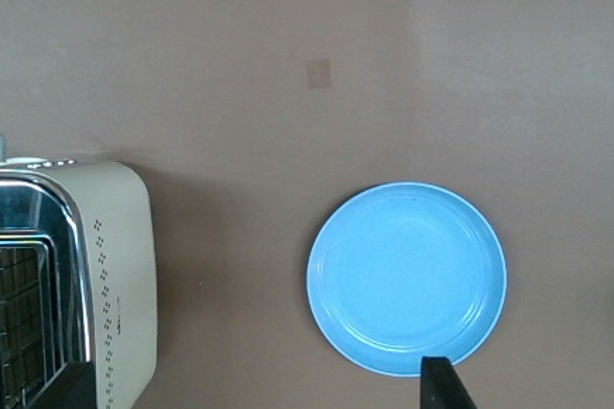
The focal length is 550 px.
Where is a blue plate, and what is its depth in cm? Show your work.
Position in the image: (407, 263)
Edges: (311, 308), (500, 247)
Size in the image = √((500 - 311)² + (308 - 247)²) = 199 px
Physical size ≈ 20.0 cm
Depth = focal length · physical size / size in the image = 550 · 20.0 / 199 = 55.3 cm
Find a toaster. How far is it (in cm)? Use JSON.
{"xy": [52, 237], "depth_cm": 39.5}
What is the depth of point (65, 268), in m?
0.397
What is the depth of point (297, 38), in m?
0.559
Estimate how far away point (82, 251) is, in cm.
40.1
